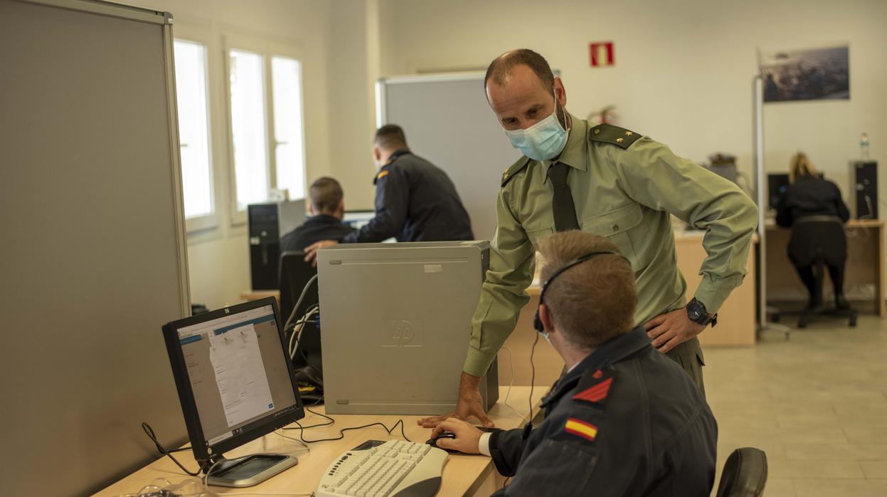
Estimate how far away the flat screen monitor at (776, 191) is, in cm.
744.5
